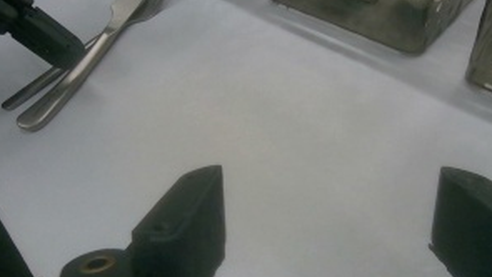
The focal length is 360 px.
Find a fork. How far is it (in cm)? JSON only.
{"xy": [150, 7], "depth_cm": 33.9}
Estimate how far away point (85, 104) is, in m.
0.280
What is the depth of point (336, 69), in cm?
26.0
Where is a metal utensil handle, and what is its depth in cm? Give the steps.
Pixel: (45, 109)
Opposite edges: (23, 130), (117, 35)
Apparent span = sqrt((117 - 23)**2 + (130 - 35)**2) = 134 px
Actual span ~ 11.2 cm
Depth = focal length * actual span / apparent span = 360 * 11.2 / 134 = 30.1 cm
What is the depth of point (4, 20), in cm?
23.2
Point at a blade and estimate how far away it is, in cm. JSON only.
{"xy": [125, 4], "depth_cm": 33.6}
